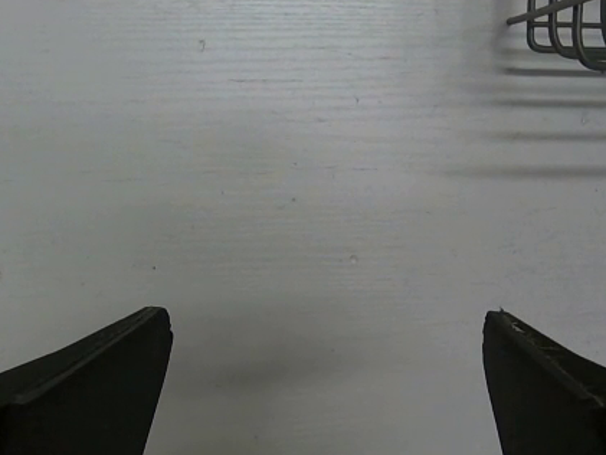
* **camera depth of point [580, 304]:** 12 inches
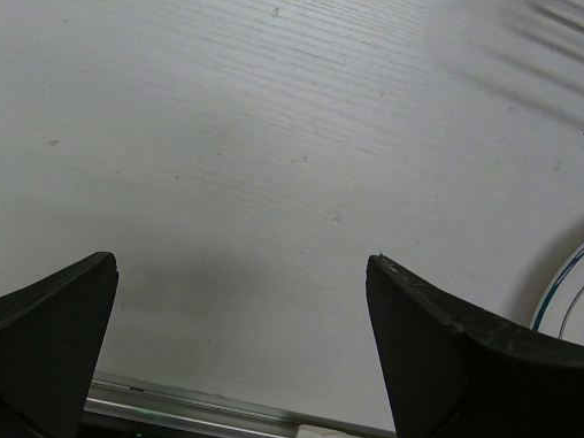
* **camera depth of point [228, 205]:** 11 inches
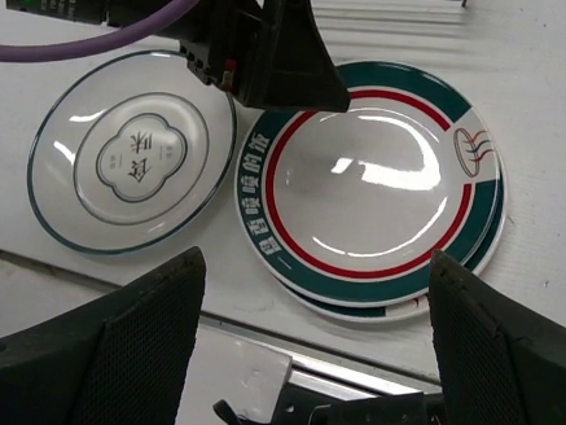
* **camera depth of point [86, 176]:** 19 inches
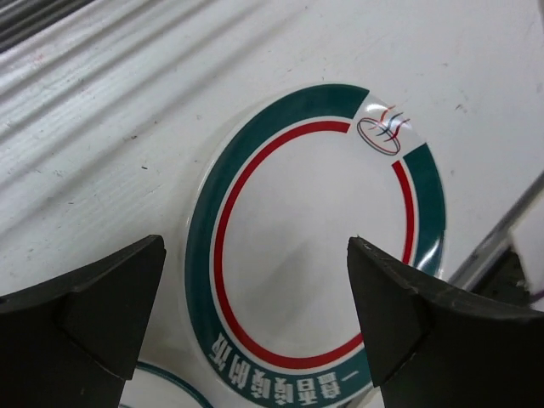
* **camera depth of point [367, 82]:** 9 inches
